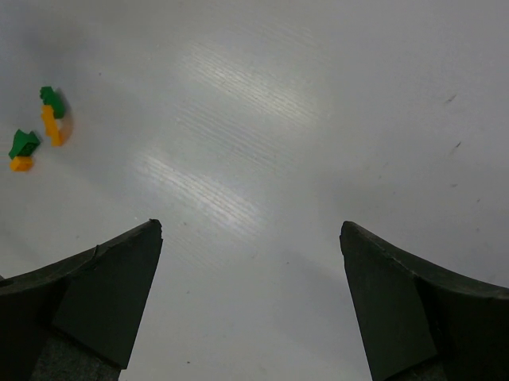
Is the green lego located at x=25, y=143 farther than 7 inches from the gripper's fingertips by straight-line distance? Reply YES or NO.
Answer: YES.
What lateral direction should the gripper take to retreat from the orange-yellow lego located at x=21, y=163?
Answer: right
